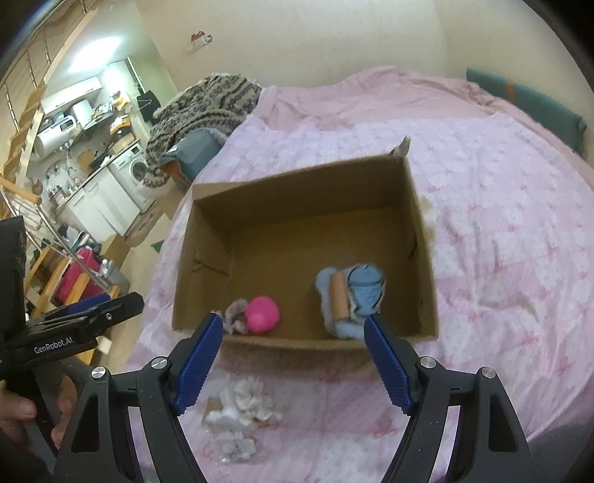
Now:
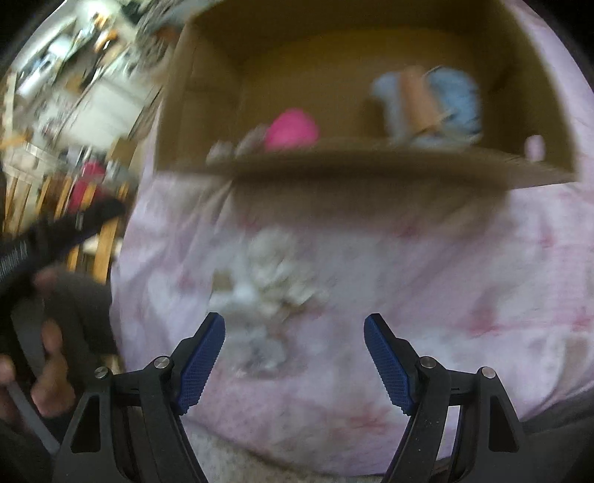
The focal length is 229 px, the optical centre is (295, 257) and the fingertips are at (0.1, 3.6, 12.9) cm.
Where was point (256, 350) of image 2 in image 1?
[237, 445]
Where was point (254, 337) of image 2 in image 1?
[235, 437]
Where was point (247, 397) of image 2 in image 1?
[229, 474]
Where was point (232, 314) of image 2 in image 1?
[221, 423]
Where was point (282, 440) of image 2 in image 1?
out of view
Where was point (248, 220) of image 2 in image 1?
[232, 366]
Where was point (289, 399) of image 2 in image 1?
[257, 476]
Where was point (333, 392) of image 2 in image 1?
[286, 472]
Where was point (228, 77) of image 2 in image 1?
[221, 252]
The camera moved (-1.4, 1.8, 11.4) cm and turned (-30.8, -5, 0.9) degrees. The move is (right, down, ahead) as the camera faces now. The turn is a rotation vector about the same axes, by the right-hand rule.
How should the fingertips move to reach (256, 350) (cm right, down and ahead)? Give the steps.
Match in image 1: (237, 445)
Lens distortion: too large to triangulate
Depth by eye ≈ 14.7 cm
Right of the camera ≈ -2.7 cm
Down from the camera ≈ 6.4 cm
Offset = (right, down, depth) - fingertips = (-2.7, 6.4, 14.7) - (0.1, 3.6, 12.9) = (-2.8, 2.8, 1.8) cm
Between the fingers? no
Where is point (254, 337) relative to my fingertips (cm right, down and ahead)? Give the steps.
Match in image 1: (235, 437)
Lens distortion: too large to triangulate
Depth by eye ≈ 14.8 cm
Right of the camera ≈ -2.8 cm
Down from the camera ≈ 5.4 cm
Offset = (right, down, depth) - fingertips = (-2.8, 5.4, 14.8) - (0.1, 3.6, 12.9) = (-2.9, 1.8, 1.9) cm
Between the fingers? no
